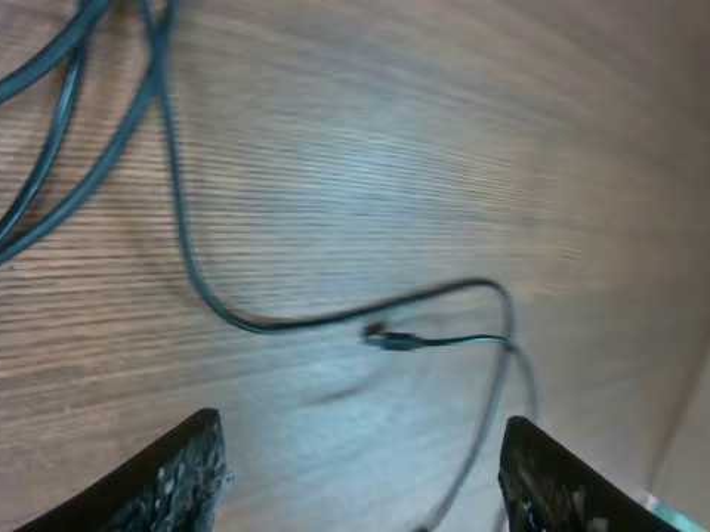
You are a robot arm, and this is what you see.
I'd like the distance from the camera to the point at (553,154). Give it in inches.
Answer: 10.9 inches
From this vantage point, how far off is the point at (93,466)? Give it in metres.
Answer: 0.169 metres
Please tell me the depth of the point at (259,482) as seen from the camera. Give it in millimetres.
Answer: 220 millimetres
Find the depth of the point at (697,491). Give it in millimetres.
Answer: 697 millimetres
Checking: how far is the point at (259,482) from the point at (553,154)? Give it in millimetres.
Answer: 236 millimetres
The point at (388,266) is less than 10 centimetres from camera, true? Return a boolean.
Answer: False
